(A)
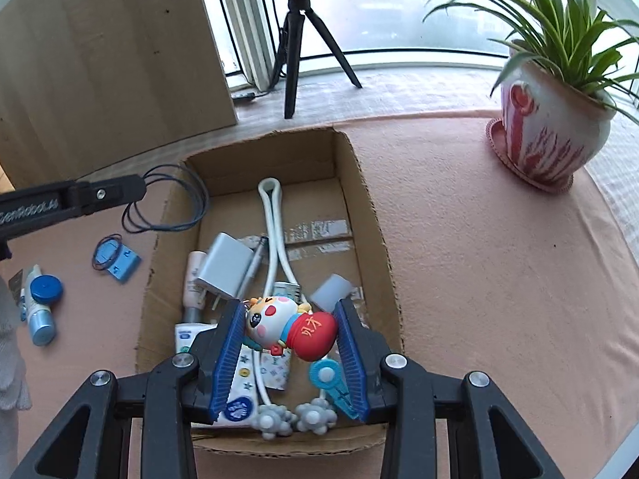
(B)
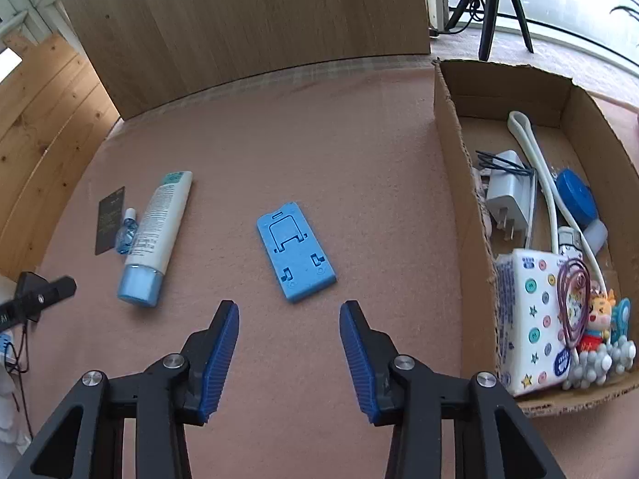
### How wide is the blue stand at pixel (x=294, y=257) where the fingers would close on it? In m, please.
0.037

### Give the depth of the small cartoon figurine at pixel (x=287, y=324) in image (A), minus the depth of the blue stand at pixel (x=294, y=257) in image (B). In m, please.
-0.091

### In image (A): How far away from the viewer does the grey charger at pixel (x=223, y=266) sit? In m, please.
0.230

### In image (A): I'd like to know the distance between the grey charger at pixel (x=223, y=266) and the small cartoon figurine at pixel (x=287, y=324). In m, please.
0.129

